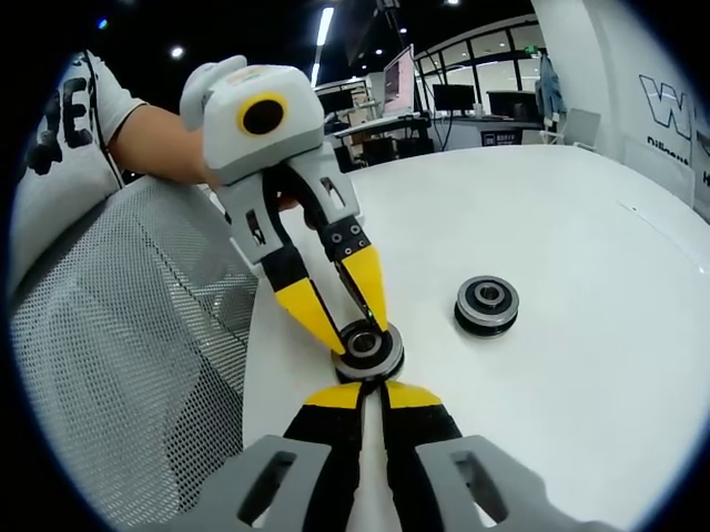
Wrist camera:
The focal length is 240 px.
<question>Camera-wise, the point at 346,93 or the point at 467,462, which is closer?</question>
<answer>Looking at the point at 346,93 and the point at 467,462, what sits nearer the lens is the point at 467,462.</answer>
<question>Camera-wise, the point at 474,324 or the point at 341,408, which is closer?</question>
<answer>Looking at the point at 474,324 and the point at 341,408, what sits nearer the lens is the point at 341,408.</answer>
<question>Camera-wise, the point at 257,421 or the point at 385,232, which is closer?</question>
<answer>Looking at the point at 257,421 and the point at 385,232, what sits nearer the lens is the point at 257,421.</answer>
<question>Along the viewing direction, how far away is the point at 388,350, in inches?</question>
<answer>The point at 388,350 lies at roughly 4.8in from the camera.</answer>
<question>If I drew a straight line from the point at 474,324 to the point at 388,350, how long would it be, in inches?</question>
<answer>Measured point to point, the point at 474,324 and the point at 388,350 are 2.1in apart.</answer>
